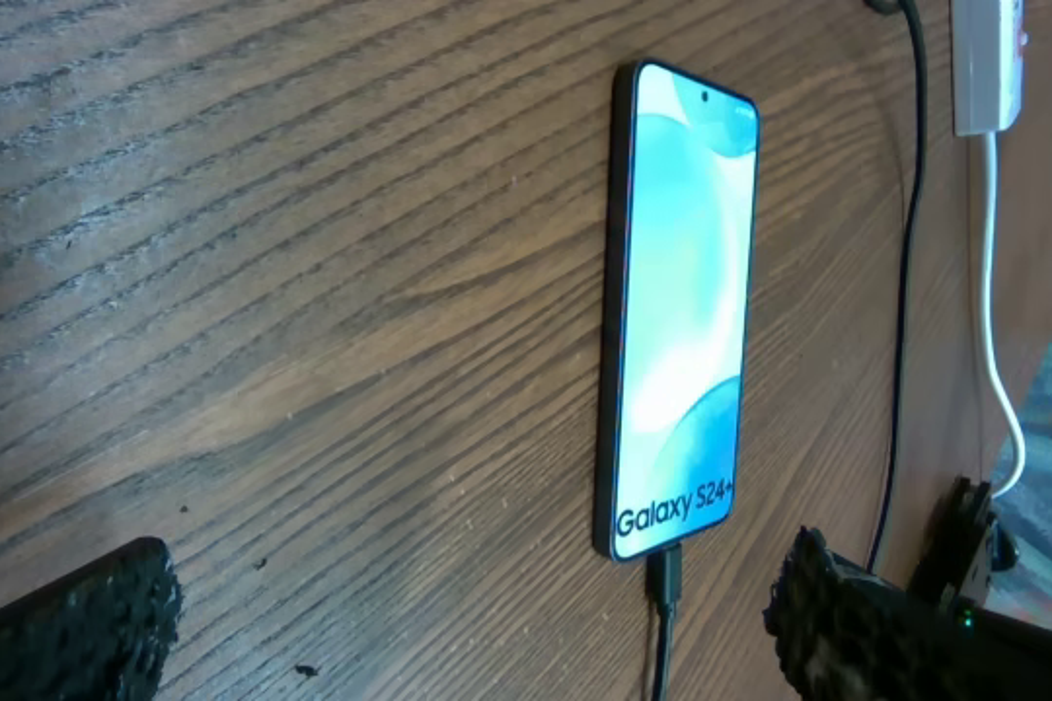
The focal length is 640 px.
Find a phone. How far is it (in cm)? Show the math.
Position in the image: (684, 123)
Opposite edges: (665, 546), (688, 75)
Apparent size = √((688 - 665)² + (546 - 75)²) = 472 px
Physical size ≈ 15.6 cm
Depth = focal length × physical size / apparent size = 640 × 15.6 / 472 = 21.2 cm
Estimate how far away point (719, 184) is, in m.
0.22
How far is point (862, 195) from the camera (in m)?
0.33
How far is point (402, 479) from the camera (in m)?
0.15
